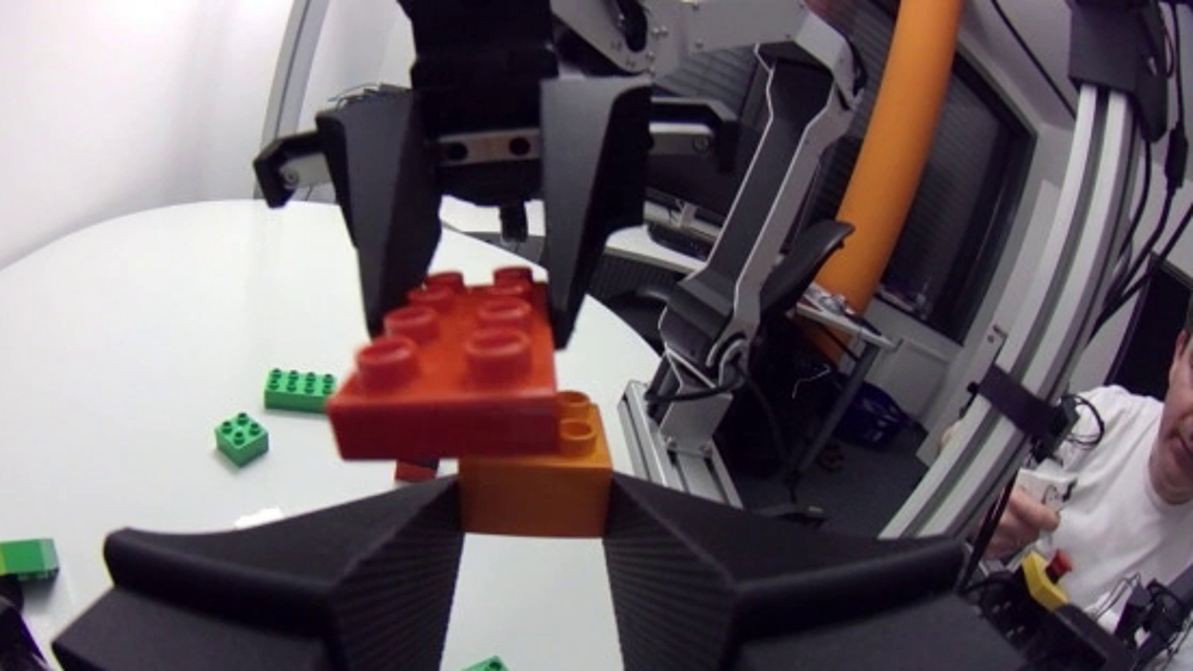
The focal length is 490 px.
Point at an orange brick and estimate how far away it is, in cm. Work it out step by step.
Position in the image: (535, 481)
Opposite edges: (460, 464), (611, 464)
Span in the image = 611 - 460 = 151 px
Physical span ≈ 3.1 cm
Distance from the camera = focal length × physical span / span in the image = 490 × 3.1 / 151 = 10.1 cm
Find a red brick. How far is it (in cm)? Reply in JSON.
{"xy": [460, 362], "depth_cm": 7.3}
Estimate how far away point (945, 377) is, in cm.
255.3
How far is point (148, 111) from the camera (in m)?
0.630
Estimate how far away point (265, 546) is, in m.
0.048
